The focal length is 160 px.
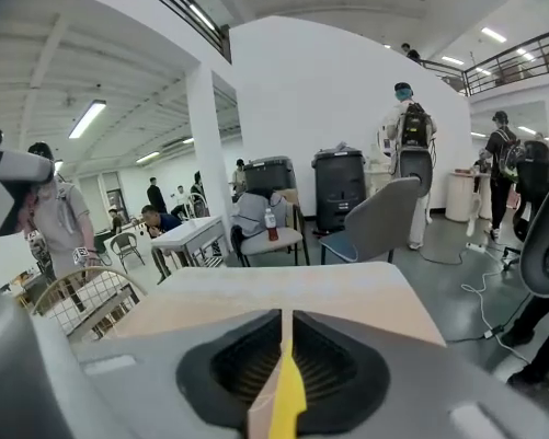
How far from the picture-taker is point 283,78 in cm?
204.3

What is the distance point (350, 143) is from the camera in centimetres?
216.3

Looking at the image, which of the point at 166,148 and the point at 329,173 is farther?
the point at 166,148

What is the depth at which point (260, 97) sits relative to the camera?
2206 millimetres

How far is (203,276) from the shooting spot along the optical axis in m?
0.425

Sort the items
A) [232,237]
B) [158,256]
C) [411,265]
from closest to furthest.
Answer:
[232,237]
[411,265]
[158,256]

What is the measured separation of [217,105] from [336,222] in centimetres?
353.5

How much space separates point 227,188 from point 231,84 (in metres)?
1.698

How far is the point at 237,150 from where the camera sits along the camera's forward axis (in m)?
4.992

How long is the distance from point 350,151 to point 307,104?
1.156 metres

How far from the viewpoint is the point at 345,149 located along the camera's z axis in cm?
156.6

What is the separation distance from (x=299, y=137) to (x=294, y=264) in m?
1.808

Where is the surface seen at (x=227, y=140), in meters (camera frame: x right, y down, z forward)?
(-1.511, -2.517, 4.937)

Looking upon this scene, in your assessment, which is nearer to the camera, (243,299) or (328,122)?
(243,299)

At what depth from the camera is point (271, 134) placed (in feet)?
7.685

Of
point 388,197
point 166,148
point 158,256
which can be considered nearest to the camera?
point 388,197

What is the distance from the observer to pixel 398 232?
70.5 cm

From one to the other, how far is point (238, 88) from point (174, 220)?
221.2 centimetres

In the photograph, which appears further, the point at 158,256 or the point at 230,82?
the point at 230,82

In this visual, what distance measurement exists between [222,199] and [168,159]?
4.346 metres

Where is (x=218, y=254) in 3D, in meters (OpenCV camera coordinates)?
(-0.768, 0.474, 2.169)

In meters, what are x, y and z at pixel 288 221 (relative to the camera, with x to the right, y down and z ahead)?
(0.117, 0.017, 1.350)

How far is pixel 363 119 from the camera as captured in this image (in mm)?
2016
